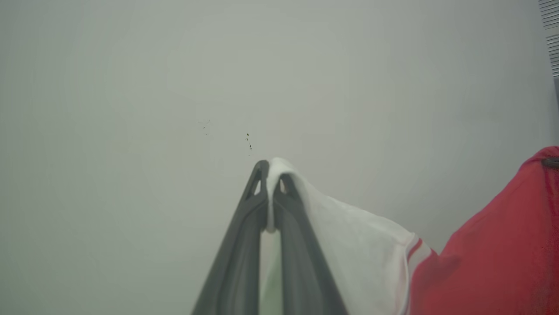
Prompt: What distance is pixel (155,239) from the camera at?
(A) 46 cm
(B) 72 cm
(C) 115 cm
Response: A

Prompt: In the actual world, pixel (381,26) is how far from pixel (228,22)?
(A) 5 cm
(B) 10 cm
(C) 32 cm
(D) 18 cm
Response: C

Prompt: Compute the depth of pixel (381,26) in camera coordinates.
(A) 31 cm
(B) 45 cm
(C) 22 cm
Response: B

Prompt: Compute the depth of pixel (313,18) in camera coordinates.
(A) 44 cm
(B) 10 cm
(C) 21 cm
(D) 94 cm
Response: A

